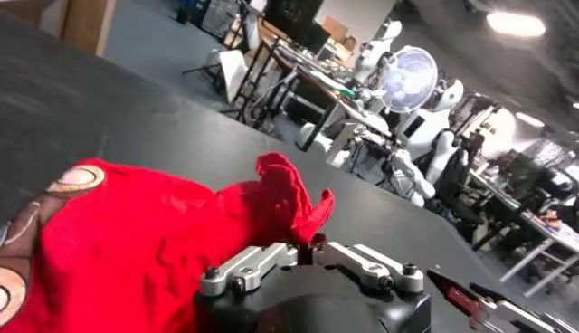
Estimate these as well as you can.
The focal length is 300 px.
**Please report the distance between the lens and the T-shirt at 155,235.
A: 9.3 in
B: 14.3 in**
A

**Please report the distance between the lens and the spot at pixel 71,280.
A: 28.3 in
B: 11.4 in
C: 17.9 in
D: 7.2 in**
D

**Please report the distance between the lens and the spot at pixel 186,175.
A: 26.5 in
B: 4.6 in
C: 8.2 in
D: 14.8 in**
D

**Please report the distance between the lens and the spot at pixel 317,80.
A: 77.7 in
B: 126.3 in
C: 333.7 in
D: 205.3 in**
A

**Please report the distance between the lens and the spot at pixel 148,119.
A: 8.9 in
B: 16.9 in
C: 32.3 in
D: 4.6 in**
B

**Please report the distance between the lens and the spot at pixel 557,173.
A: 58.8 in
B: 27.2 in**
A

**which of the spot at pixel 124,80 and the spot at pixel 273,20 does the camera see from farther away
A: the spot at pixel 124,80
B: the spot at pixel 273,20**
B

**In the actual world, the T-shirt at 155,235 is how far from the spot at pixel 124,80?
A: 28.1 in
B: 14.1 in**
B

